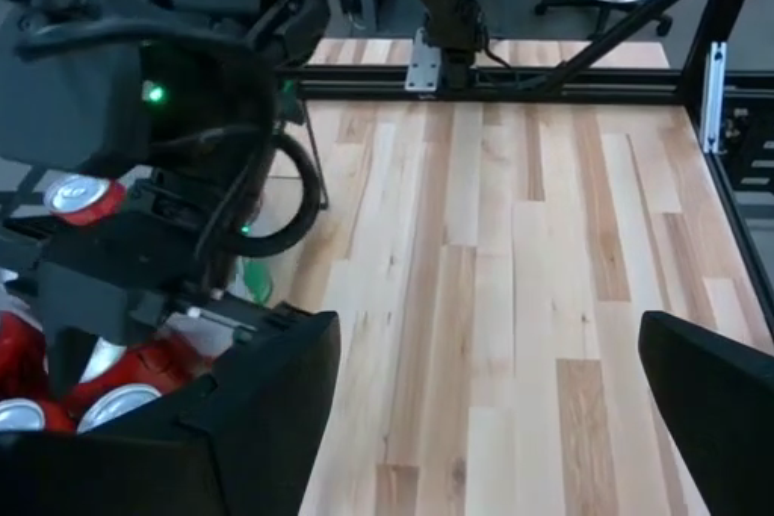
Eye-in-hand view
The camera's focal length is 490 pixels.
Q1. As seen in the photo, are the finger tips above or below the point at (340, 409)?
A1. Above.

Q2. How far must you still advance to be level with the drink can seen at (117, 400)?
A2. 0.17 m.

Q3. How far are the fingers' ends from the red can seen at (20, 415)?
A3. 0.36 m.

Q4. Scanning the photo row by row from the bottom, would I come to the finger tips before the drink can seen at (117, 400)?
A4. No.

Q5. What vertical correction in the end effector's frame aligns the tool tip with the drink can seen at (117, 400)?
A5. Down by 0.15 m.

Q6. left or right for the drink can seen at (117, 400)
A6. Left.

